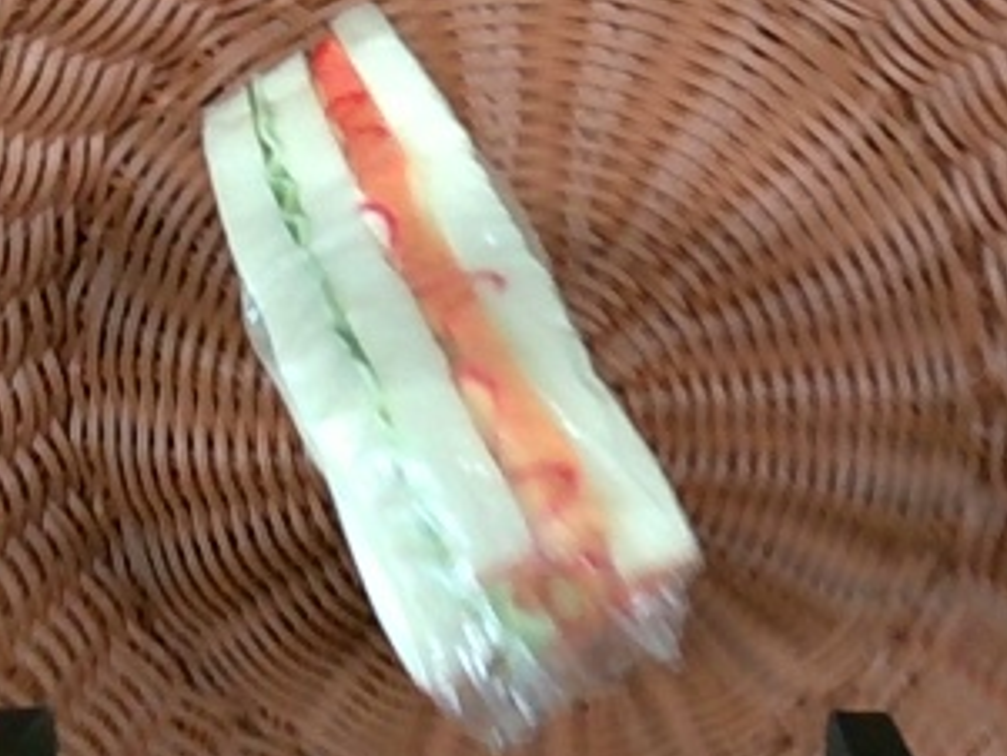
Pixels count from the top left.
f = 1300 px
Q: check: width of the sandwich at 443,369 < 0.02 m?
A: no
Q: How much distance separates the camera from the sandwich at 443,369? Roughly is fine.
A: approximately 22 cm
